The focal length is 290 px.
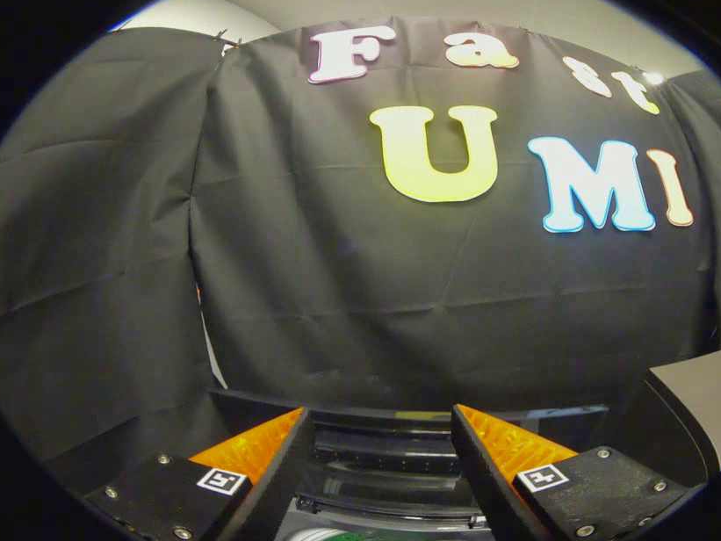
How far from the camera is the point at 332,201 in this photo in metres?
0.670

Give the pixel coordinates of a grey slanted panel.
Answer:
(713, 395)

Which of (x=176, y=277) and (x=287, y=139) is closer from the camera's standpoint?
(x=176, y=277)

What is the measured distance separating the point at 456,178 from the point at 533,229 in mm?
243

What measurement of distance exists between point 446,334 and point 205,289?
59.5cm

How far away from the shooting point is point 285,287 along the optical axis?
2.166ft

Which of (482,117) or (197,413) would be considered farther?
(482,117)

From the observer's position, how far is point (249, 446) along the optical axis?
3.74 inches

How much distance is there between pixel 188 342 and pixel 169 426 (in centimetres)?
25.0

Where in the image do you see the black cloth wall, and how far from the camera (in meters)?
(379, 272), 0.666 meters

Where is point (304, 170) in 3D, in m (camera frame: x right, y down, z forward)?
(-0.142, -0.283, 0.665)

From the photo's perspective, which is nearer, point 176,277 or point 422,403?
point 176,277

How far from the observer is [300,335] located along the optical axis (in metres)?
0.662

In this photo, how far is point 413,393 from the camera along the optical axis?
654mm

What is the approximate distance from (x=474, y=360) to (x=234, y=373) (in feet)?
2.023

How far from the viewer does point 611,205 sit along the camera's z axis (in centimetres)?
52.7

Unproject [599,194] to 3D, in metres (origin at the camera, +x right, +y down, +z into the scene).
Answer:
(0.618, -0.253, 0.539)

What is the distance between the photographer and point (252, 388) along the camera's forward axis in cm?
65.3

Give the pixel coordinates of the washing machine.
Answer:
(388, 509)

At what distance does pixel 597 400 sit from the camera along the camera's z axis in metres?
0.545
